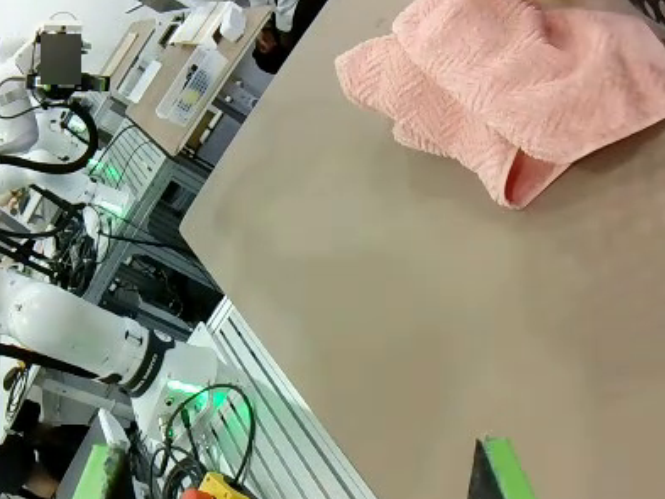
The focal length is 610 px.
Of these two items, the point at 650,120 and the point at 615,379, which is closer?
the point at 615,379

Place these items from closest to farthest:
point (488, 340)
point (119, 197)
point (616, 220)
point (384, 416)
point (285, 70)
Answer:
point (616, 220)
point (488, 340)
point (384, 416)
point (285, 70)
point (119, 197)

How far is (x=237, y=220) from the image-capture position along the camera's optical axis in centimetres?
99.7

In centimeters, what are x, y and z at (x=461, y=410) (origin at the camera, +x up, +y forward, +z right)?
(-13.8, 51.3, 11.4)

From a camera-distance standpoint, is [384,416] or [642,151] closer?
[642,151]

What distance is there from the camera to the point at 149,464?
106.2 centimetres

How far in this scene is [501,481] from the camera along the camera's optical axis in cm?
13.2

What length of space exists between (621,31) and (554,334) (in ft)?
1.069

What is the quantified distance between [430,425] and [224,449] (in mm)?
552

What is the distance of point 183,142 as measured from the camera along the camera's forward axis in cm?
201.3

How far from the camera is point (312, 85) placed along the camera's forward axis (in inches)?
40.32

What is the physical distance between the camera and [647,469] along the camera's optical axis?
369 millimetres

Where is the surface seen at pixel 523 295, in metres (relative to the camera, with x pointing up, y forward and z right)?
(-0.039, 0.523, 0.169)

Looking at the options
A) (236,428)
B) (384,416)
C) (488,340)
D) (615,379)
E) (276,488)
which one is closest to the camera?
(615,379)

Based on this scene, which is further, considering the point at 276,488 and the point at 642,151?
the point at 276,488

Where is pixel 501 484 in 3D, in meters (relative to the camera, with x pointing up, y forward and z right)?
(-0.054, 0.131, 0.040)

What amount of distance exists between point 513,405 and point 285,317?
36.1cm

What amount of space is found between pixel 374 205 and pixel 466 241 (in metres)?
0.167

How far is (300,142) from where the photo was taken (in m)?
0.958

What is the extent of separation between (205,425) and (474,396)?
2.141 ft

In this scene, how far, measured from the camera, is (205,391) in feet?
3.433

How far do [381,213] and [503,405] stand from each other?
0.307 metres

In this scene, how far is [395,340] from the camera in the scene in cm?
61.3
